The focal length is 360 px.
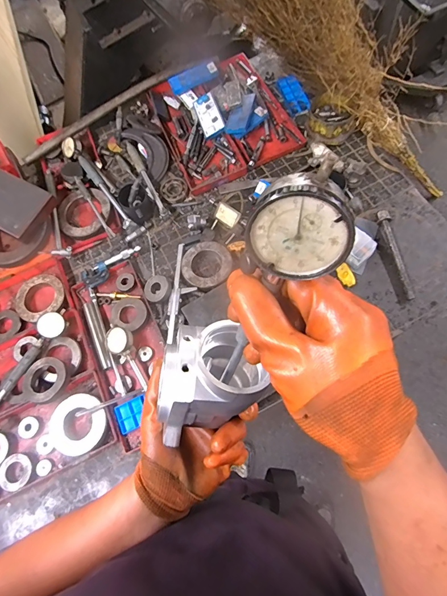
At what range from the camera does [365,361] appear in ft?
0.659

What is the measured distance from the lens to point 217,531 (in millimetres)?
359

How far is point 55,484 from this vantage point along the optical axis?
2.281 ft

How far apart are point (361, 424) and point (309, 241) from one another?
0.108 m

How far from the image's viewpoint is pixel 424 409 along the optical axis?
1.443 meters

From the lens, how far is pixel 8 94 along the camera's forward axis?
1.356 metres

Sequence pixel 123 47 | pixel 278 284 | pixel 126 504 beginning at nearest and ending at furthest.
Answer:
pixel 278 284
pixel 126 504
pixel 123 47

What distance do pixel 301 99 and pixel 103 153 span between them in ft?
1.878

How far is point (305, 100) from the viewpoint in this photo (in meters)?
0.993

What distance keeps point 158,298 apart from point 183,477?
473 mm

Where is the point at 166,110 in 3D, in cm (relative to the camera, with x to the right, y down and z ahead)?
(-16.1, -52.9, 100.3)

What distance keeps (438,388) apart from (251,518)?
138.6cm

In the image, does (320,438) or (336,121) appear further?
(336,121)

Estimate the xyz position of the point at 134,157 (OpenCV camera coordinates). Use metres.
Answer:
(-0.236, -0.372, 0.945)

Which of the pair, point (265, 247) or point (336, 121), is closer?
point (265, 247)

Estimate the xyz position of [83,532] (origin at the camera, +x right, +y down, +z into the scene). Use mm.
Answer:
(-143, 239, 364)

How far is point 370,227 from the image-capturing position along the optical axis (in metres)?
0.816

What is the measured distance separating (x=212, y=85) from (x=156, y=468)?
1015mm

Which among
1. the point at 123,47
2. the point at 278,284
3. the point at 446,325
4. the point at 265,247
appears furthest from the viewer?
the point at 446,325

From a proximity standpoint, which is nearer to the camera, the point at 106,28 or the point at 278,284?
the point at 278,284

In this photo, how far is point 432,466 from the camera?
0.699 ft

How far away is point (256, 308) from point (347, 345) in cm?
5.8

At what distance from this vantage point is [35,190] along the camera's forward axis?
819mm
